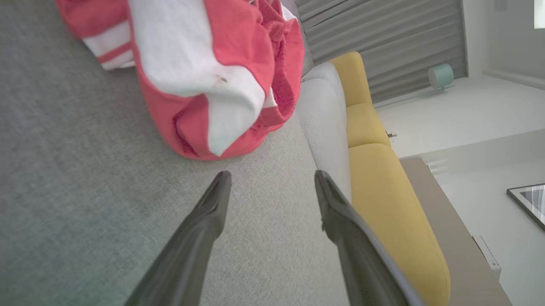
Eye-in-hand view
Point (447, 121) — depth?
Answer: roughly 208.2 centimeters
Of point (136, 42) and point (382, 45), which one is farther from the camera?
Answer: point (382, 45)
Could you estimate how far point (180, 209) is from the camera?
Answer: roughly 13.2 centimeters
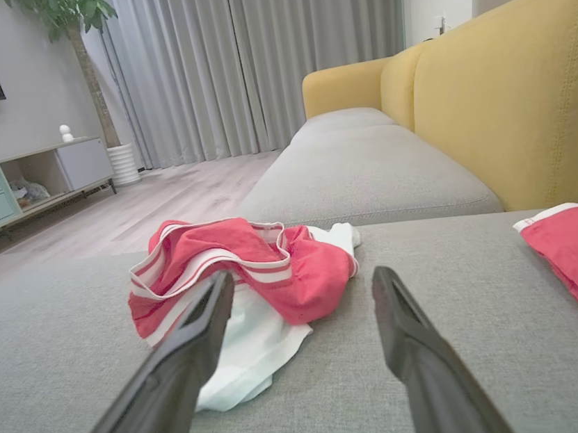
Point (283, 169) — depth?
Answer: roughly 103.2 centimeters
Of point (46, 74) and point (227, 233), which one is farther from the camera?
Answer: point (46, 74)
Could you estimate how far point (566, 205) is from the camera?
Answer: roughly 31.9 centimeters
